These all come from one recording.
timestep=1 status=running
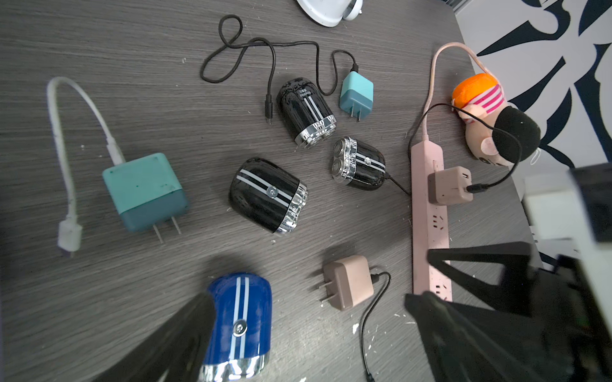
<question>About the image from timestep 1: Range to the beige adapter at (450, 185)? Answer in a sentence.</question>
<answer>Looking through the camera, the beige adapter at (450, 185) is about 277 mm away.</answer>
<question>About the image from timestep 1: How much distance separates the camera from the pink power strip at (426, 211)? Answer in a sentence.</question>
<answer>Measured from the camera, the pink power strip at (426, 211) is 299 mm away.</answer>
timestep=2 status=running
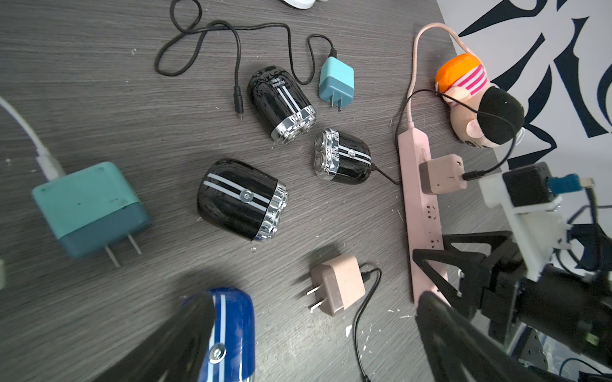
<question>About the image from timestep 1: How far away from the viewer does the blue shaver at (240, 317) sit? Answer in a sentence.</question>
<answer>From the lens, the blue shaver at (240, 317) is about 158 mm away.</answer>
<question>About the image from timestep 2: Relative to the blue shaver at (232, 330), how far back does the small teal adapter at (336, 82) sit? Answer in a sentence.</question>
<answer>The front-to-back separation from the blue shaver at (232, 330) back to the small teal adapter at (336, 82) is 114 mm.</answer>
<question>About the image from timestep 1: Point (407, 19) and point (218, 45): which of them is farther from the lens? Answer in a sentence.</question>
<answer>From the camera's viewpoint, the farther of point (407, 19) and point (218, 45) is point (407, 19).</answer>
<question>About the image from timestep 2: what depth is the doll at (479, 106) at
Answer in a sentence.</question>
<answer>From where the picture was taken, the doll at (479, 106) is about 371 mm away.</answer>
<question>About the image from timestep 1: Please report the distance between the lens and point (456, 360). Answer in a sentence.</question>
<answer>Seen from the camera, point (456, 360) lies at a depth of 67 mm.</answer>
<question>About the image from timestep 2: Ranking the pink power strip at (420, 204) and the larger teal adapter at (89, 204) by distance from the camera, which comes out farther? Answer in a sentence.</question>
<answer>Looking at the pink power strip at (420, 204) and the larger teal adapter at (89, 204), the one further back is the pink power strip.</answer>
